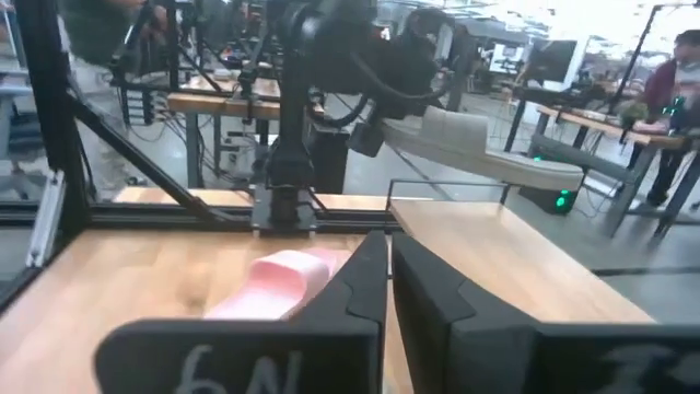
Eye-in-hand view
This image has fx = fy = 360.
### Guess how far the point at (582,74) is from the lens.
around 3.70 m

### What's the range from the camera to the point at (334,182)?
around 2.71 m

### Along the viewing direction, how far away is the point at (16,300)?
around 0.46 m

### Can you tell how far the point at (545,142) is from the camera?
around 3.58 m

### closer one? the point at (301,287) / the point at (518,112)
the point at (301,287)

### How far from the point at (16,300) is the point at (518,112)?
around 4.71 m

